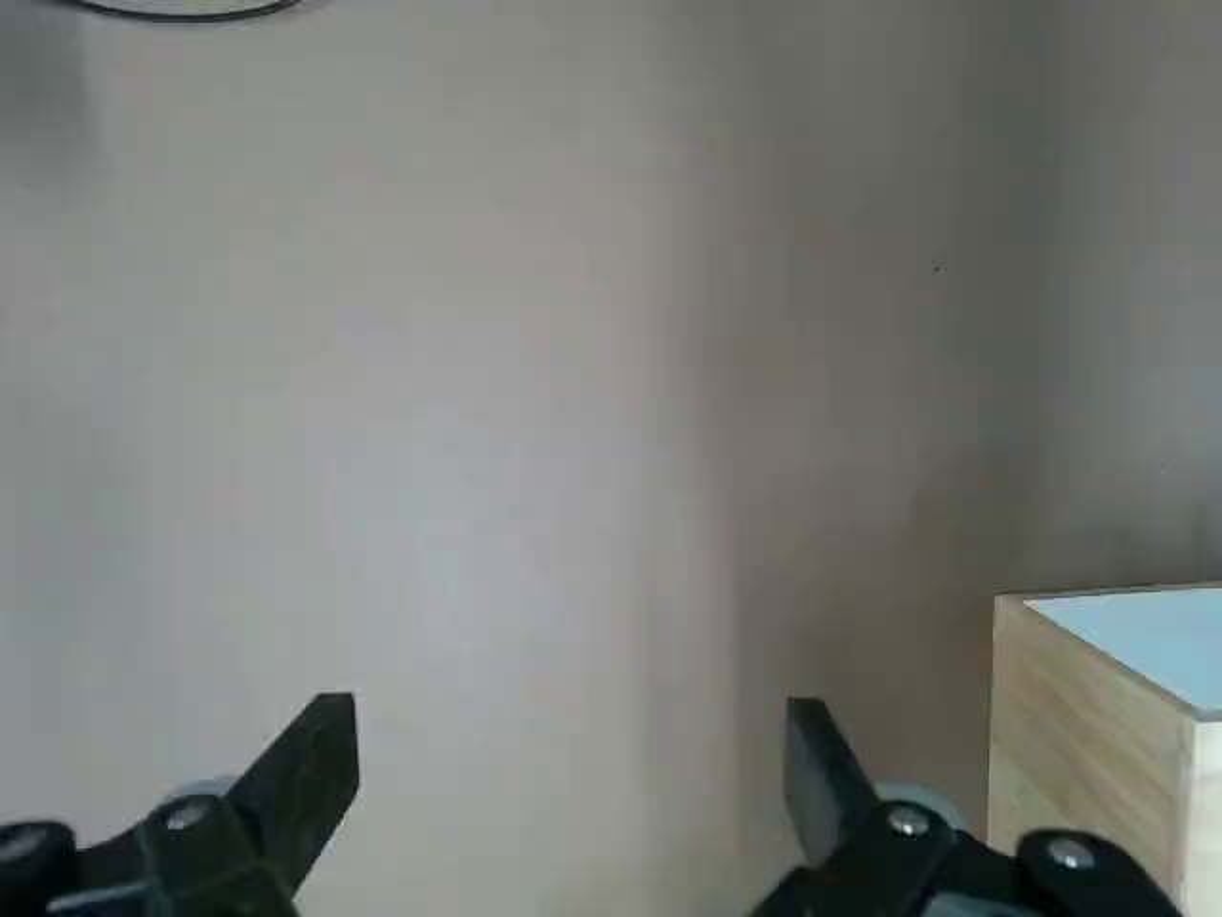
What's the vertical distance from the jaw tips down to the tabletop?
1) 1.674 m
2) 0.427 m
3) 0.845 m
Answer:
2
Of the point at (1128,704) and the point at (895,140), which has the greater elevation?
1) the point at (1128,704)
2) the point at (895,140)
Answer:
1
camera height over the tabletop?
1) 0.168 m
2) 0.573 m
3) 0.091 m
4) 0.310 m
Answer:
2
